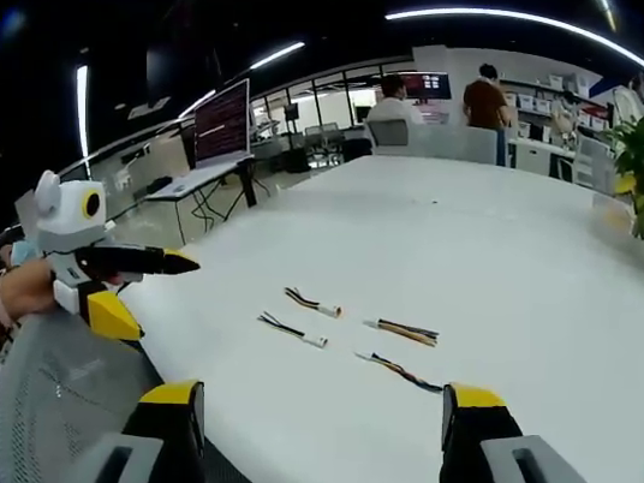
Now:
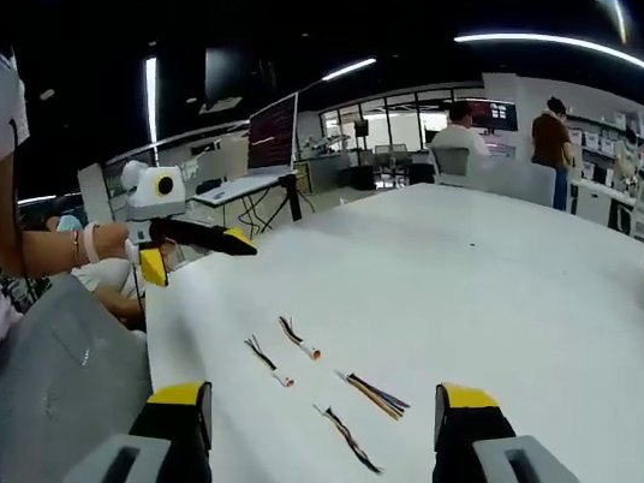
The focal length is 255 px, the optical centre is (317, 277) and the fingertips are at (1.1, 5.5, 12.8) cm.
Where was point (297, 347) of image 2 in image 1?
[315, 311]
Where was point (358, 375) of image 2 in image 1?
[384, 319]
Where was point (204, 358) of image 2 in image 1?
[220, 343]
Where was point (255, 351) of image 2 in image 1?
[273, 324]
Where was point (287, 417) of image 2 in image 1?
[334, 372]
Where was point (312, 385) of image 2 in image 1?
[347, 338]
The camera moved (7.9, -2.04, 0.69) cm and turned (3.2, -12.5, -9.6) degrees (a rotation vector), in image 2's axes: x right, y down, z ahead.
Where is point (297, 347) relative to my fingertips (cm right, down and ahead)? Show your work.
Match in image 1: (315, 311)
Lens distortion: small
With the camera's turn undone = (315, 311) rotated by (-3.2, 12.5, 9.6) degrees = (364, 330)
Disparity in x = 364 - 297 = 67 px
Pixels from centre = 364 - 317 = 47 px
Depth = (focal length * move right - pixels from centre * move ahead) / disparity = (255 * 7.9 - 47 * 0.69) / 67 = (2014.5 - 32.43) / 67 = 1982.07 / 67 = 29.6 cm
Right of the camera: about -2.4 cm
Down from the camera: about 8.4 cm
Offset = (right, down, depth) - fingertips = (-2.4, 8.4, 29.6) - (1.1, 5.5, 12.8) = (-3.5, 2.9, 16.8) cm
Between the fingers? no
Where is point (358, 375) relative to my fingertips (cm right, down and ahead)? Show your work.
Match in image 1: (384, 319)
Lens distortion: small
With the camera's turn undone = (384, 319) rotated by (-3.2, 12.5, 9.6) degrees = (439, 355)
Disparity in x = 439 - 358 = 81 px
Pixels from centre = 439 - 317 = 122 px
Depth = (focal length * move right - pixels from centre * move ahead) / disparity = (255 * 7.9 - 122 * 0.69) / 81 = (2014.5 - 84.18) / 81 = 1930.32 / 81 = 23.8 cm
Right of the camera: about 4.1 cm
Down from the camera: about 9.8 cm
Offset = (right, down, depth) - fingertips = (4.1, 9.8, 23.8) - (1.1, 5.5, 12.8) = (3.0, 4.3, 11.0) cm
Between the fingers? no
